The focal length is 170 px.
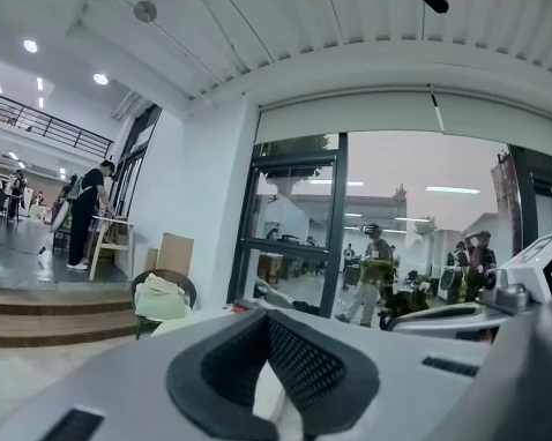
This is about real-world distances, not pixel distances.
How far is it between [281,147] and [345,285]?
1.421 m

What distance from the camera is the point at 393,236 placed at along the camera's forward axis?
1.172 m

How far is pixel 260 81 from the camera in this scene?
5.103 ft

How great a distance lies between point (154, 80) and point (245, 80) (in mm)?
1197

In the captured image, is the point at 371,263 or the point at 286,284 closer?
the point at 371,263

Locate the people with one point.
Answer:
[83,216]

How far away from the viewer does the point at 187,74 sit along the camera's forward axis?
163.7 centimetres

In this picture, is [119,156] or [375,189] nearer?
[375,189]

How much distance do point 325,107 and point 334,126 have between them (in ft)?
0.845

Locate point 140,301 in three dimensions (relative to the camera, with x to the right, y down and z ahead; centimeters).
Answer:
(-98.7, 59.4, 99.0)

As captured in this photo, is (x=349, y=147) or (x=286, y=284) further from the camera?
(x=286, y=284)

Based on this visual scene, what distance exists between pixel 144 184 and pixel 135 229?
77.0 centimetres

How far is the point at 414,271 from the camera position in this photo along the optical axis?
1.062 meters

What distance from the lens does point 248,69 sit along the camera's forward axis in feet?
5.343

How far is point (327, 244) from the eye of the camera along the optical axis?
1332mm

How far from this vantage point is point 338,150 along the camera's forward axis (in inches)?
55.25

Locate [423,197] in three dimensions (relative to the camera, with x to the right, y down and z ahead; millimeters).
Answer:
(1114, -177, 1105)

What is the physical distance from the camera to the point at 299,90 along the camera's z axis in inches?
60.34
